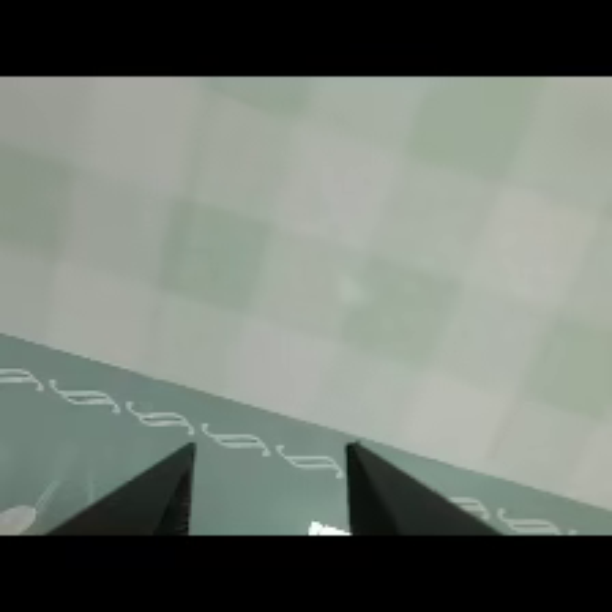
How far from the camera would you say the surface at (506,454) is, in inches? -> 11
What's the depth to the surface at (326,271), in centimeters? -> 25
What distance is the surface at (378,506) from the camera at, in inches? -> 6
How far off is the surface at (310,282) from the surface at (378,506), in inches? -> 5
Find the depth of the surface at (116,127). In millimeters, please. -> 234
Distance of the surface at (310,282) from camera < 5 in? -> No.
